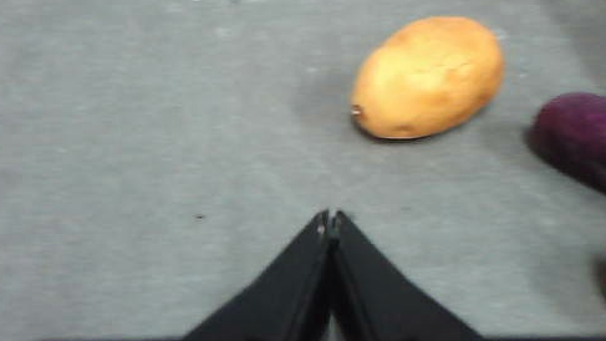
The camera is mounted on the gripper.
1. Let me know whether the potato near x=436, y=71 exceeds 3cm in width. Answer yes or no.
yes
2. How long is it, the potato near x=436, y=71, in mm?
~90mm
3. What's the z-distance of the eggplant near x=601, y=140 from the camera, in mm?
~275mm
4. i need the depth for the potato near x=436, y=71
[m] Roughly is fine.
~0.29m
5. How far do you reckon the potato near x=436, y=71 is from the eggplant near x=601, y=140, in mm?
~86mm
